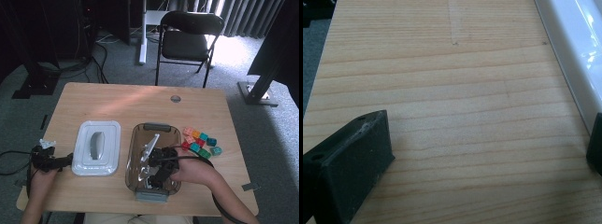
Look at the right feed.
- What depth does the camera see the spot at (477, 130) at?
A. 10.4 centimeters B. 4.8 centimeters
- A
- How far from the camera would you say the spot at (563, 75) is?
A. 11.4 centimeters B. 22.1 centimeters
- A
- Figure out whether the spot at (326, 92) or the spot at (374, 118) is nearer the camera.
A. the spot at (374, 118) B. the spot at (326, 92)
- A
